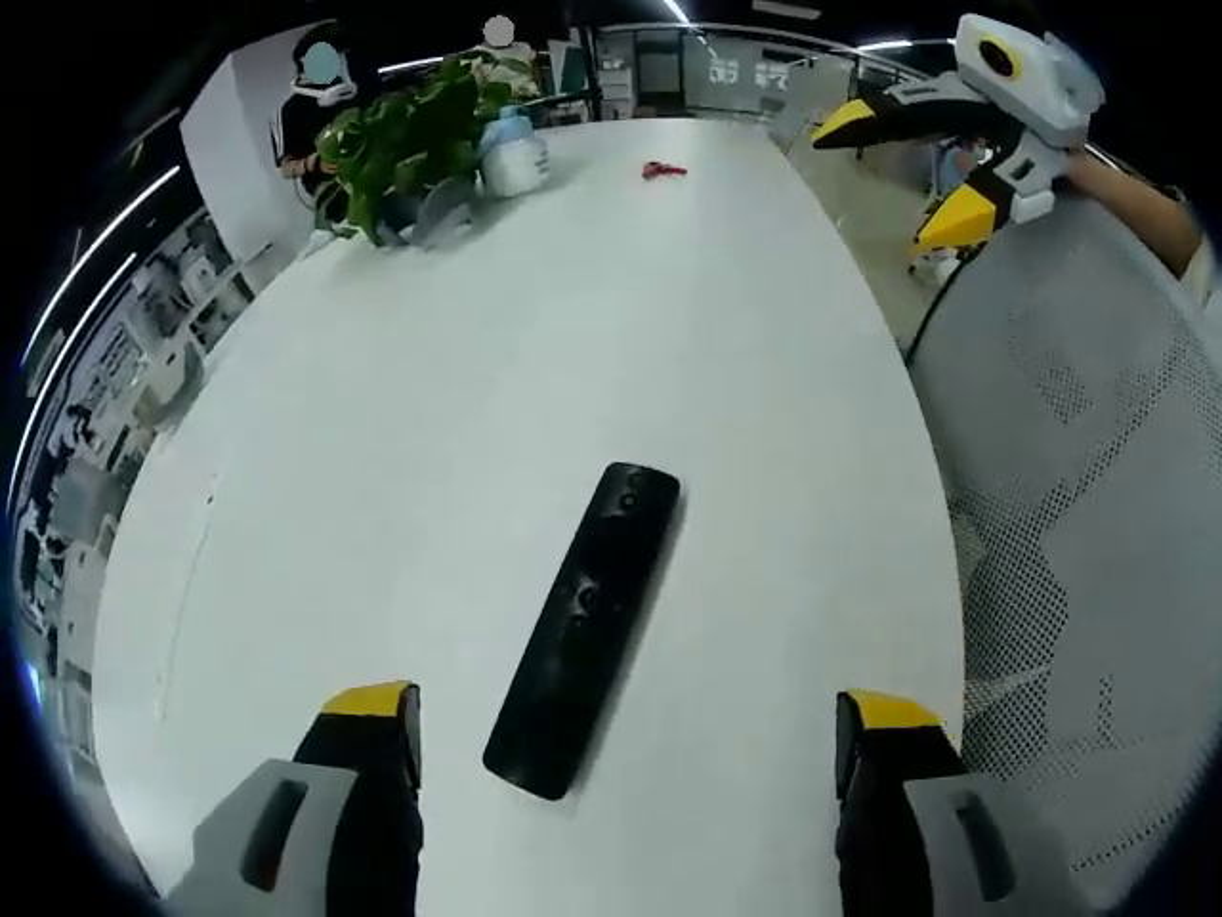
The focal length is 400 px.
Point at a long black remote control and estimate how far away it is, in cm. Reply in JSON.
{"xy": [575, 650], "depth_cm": 14.7}
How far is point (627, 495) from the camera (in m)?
0.178
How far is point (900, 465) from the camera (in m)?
0.192
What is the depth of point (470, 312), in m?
0.297
